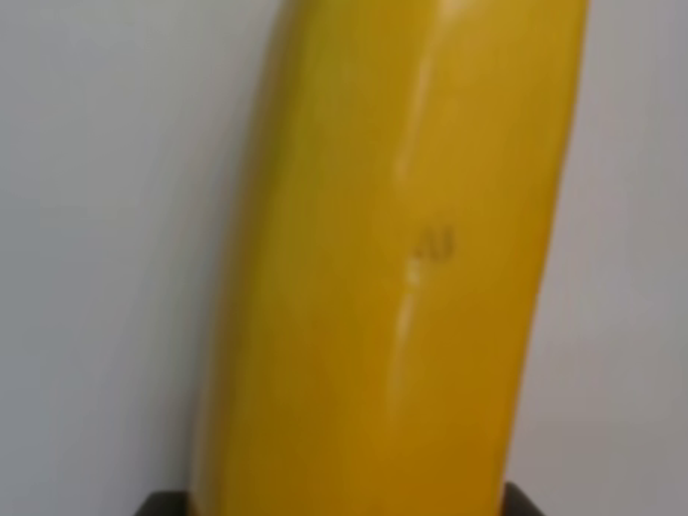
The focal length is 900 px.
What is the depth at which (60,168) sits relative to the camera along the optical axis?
0.121m

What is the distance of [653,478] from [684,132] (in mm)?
49

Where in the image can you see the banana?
(398, 255)

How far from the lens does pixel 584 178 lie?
0.124m

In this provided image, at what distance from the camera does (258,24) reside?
120 millimetres

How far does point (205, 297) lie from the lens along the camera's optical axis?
0.127 m

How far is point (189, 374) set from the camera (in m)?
0.128

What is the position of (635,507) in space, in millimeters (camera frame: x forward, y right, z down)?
(133, 42, 36)

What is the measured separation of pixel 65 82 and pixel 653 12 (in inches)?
3.06

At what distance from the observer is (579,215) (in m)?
0.125

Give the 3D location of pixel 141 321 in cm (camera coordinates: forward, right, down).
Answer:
(12.6, -2.8, 0.9)

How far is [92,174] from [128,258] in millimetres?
12

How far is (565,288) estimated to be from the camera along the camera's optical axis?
126mm

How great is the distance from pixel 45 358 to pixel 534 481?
0.236ft

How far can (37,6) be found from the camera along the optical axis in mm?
118
